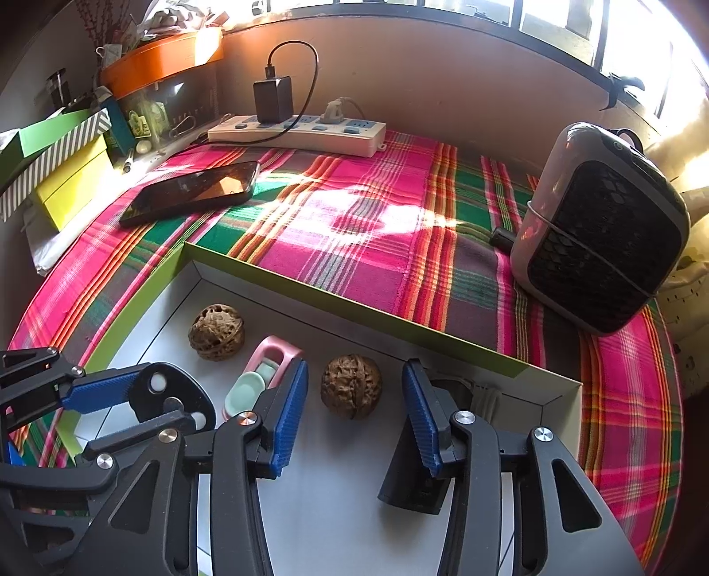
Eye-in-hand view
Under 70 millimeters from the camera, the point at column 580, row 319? No
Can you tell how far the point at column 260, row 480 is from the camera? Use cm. Close to 10.1 centimeters.
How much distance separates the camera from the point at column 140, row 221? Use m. It's 0.209 meters away.
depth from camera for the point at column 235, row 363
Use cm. It's roughly 13.5 centimeters from the lens.
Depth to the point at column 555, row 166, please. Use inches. Somewhere near 4.4 inches.
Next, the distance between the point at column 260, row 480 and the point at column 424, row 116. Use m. Somewhere around 0.466 meters.
